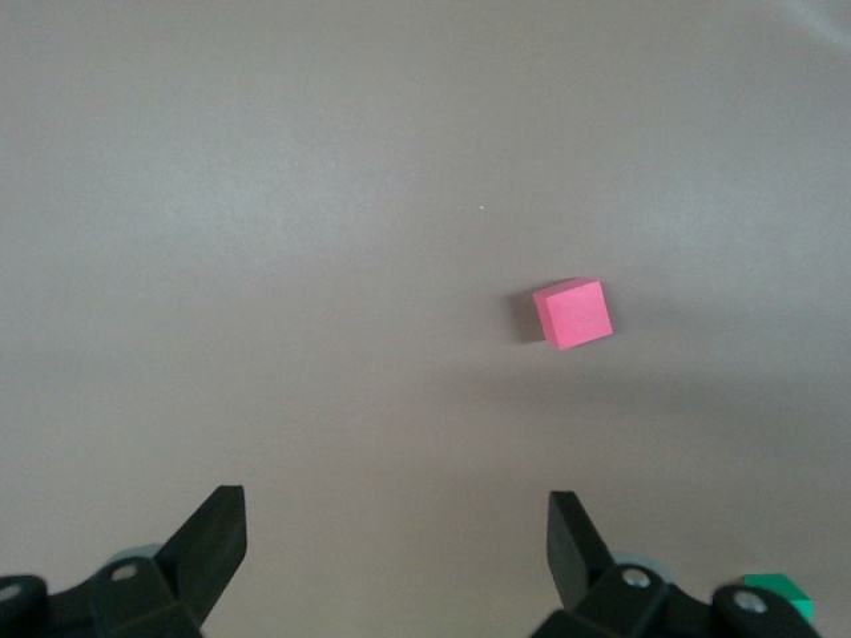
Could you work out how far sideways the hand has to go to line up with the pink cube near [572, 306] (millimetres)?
Right by 159 millimetres.

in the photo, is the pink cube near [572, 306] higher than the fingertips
Yes.

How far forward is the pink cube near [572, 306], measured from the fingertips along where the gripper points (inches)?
About 15.1 inches.

